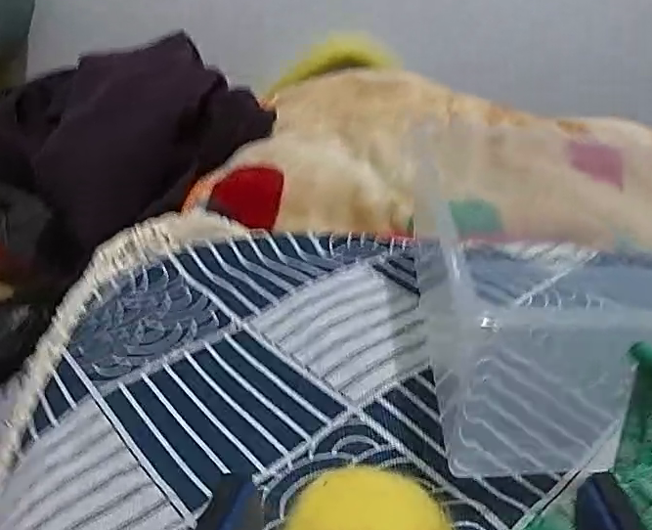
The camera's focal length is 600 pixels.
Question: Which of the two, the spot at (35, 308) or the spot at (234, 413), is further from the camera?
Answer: The spot at (35, 308).

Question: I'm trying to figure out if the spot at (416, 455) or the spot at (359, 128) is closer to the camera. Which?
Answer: The spot at (416, 455).

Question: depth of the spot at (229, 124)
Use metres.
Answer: 0.682 metres.

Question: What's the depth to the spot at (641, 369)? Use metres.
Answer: 0.149 metres.

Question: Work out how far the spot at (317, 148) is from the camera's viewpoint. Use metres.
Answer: 0.693 metres.

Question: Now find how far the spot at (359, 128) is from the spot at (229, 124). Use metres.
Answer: 0.163 metres.

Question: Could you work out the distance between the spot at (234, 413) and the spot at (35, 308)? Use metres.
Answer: 0.461 metres.

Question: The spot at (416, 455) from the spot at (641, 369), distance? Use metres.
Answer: 0.085 metres.

